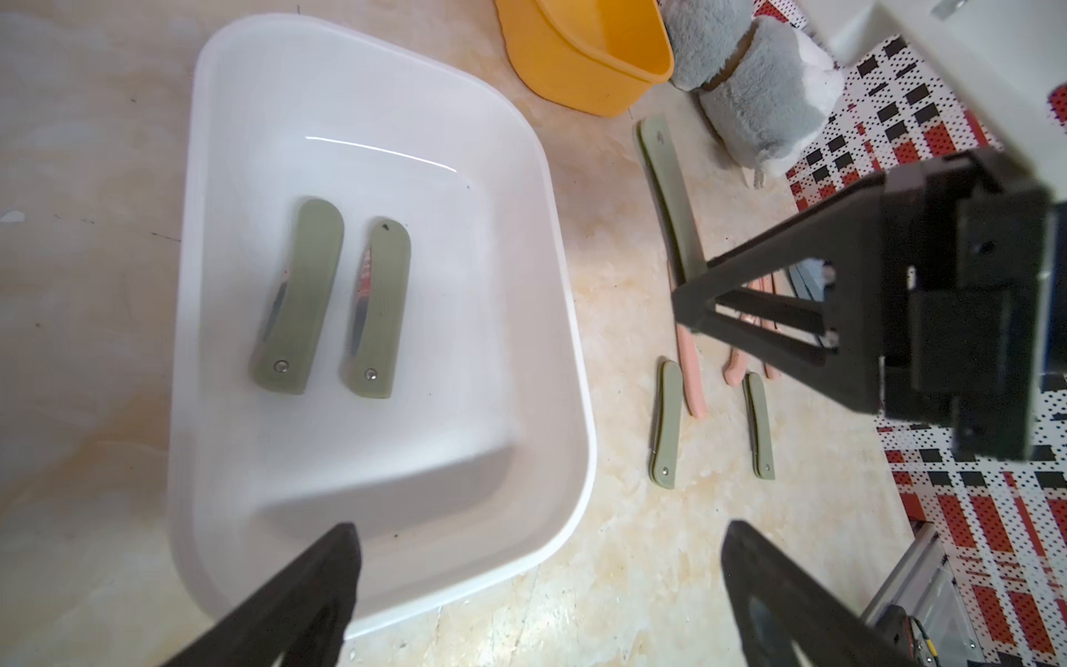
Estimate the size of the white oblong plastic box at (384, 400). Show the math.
Physical size ≈ 24.9 cm
Edge pixels: (373, 629), (403, 49)
Size in pixels = √((403 − 373)² + (629 − 49)²) = 581 px
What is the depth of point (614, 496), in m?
0.272
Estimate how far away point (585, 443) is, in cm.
19.4
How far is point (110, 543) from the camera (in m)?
0.143
